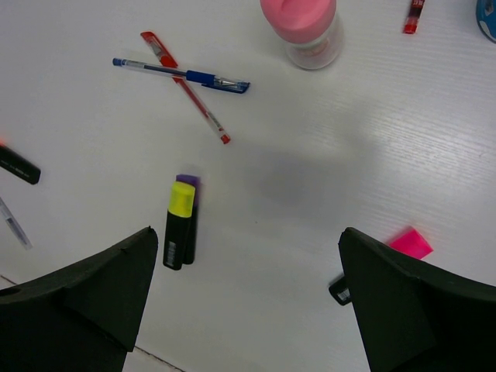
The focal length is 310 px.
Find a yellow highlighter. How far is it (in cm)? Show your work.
Pixel: (180, 211)
Edge pixels: (166, 224), (188, 227)
Span in pixels = √((188 − 166)² + (227 − 224)²) = 22 px
Actual span ≈ 2.5 cm
Distance from the camera = focal length × actual span / span in pixels = 310 × 2.5 / 22 = 35.2 cm
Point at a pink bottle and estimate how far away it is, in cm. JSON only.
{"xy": [308, 25], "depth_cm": 16.9}
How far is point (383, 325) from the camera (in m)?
0.101
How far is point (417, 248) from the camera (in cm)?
27.6
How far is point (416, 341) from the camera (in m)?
0.081
